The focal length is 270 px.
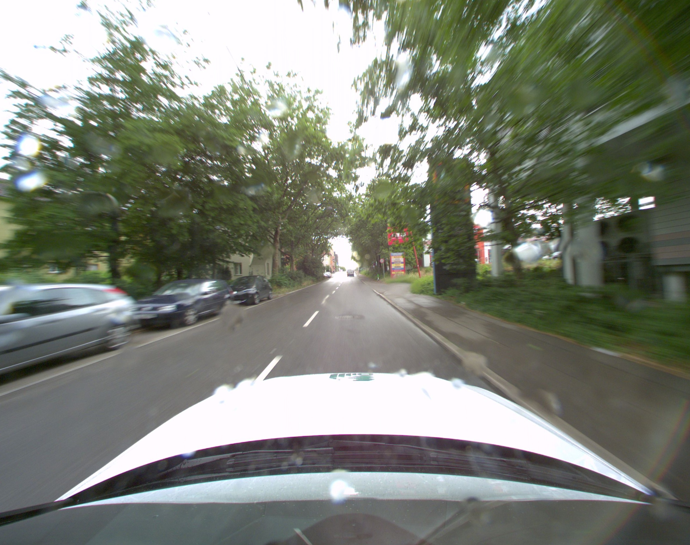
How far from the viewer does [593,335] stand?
4691 mm

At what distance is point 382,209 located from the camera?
1194 cm

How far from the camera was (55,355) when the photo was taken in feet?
15.4

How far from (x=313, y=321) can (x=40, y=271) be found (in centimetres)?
1414

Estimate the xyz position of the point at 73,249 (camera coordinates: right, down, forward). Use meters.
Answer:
(-13.59, -1.16, 13.58)

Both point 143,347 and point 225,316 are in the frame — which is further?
point 225,316

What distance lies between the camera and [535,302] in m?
6.54

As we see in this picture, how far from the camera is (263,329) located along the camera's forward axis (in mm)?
7489

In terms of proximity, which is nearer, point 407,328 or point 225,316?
point 407,328

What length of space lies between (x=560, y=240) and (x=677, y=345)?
18.4 metres

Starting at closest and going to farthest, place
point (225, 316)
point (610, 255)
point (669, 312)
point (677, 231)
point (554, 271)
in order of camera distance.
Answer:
point (669, 312), point (225, 316), point (677, 231), point (610, 255), point (554, 271)

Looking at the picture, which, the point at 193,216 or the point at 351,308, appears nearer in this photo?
the point at 351,308

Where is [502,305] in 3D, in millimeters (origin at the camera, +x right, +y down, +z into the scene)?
(4911, 1021, 8308)

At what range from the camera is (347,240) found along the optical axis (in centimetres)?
5920

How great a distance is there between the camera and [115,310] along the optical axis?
5.87m

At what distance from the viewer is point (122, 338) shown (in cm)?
603

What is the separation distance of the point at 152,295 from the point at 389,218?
31.4 ft

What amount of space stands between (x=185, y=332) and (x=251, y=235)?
711 inches

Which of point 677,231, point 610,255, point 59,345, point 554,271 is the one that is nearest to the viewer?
point 59,345

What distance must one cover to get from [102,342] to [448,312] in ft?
29.5

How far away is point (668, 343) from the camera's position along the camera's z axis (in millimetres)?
3805

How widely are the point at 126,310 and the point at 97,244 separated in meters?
9.79

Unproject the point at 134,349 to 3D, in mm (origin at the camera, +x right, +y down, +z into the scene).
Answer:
(-4455, 1611, 5728)
